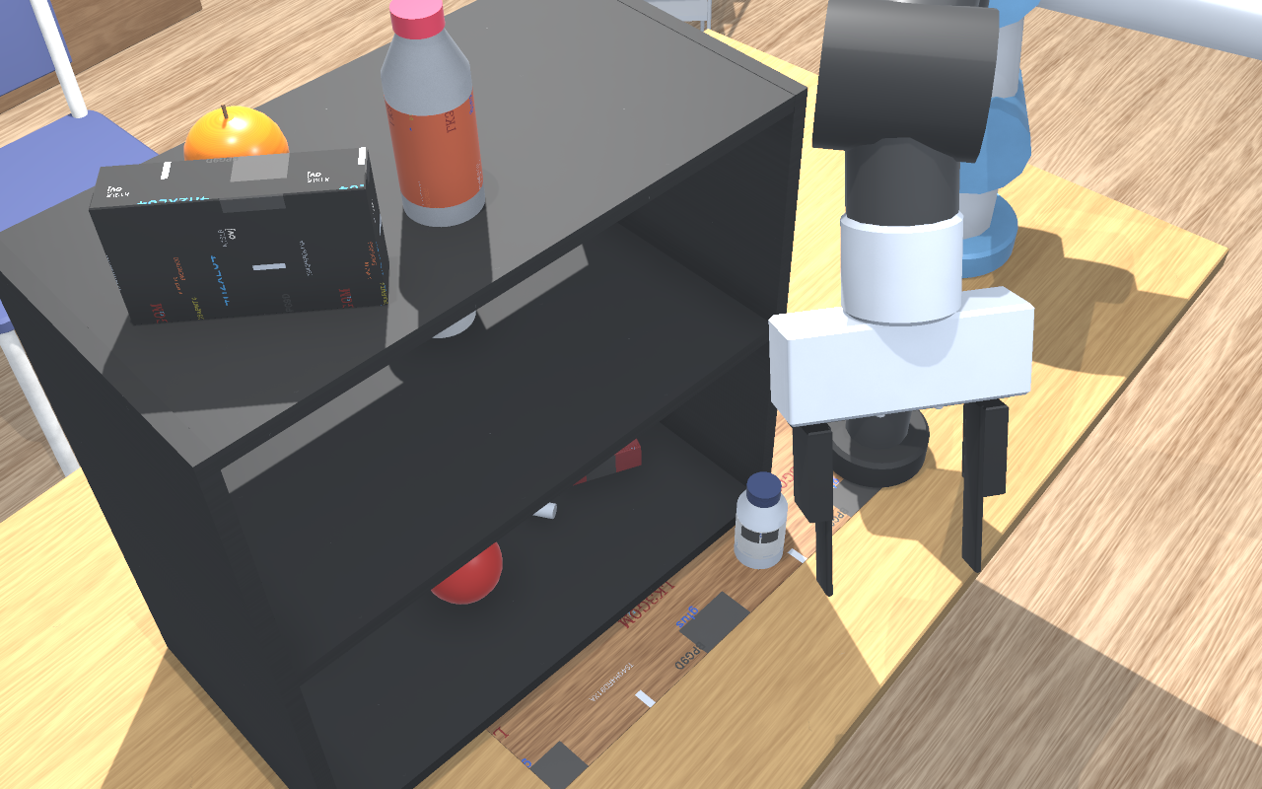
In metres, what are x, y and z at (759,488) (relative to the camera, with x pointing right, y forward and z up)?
(0.111, 1.164, -0.081)

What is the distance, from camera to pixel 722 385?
1204 mm

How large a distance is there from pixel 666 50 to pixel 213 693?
0.633 meters

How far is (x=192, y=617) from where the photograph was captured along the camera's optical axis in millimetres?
980

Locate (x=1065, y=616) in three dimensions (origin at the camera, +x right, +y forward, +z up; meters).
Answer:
(0.719, 2.231, -0.368)

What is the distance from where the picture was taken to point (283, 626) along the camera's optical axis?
90.4 centimetres

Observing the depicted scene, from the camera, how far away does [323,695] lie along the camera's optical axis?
112.0 cm

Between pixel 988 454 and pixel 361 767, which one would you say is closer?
pixel 988 454

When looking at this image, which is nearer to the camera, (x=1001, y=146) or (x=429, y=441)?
(x=429, y=441)

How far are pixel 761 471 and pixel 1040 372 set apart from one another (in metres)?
0.382

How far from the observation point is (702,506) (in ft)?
4.106

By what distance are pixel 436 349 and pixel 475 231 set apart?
259mm

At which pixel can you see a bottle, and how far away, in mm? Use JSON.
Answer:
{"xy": [432, 117], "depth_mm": 785}

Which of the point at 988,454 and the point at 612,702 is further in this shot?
the point at 612,702

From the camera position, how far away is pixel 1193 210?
9.672ft

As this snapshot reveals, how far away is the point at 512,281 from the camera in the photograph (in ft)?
2.694

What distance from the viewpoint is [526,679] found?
1.128 metres

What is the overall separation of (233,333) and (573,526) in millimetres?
515
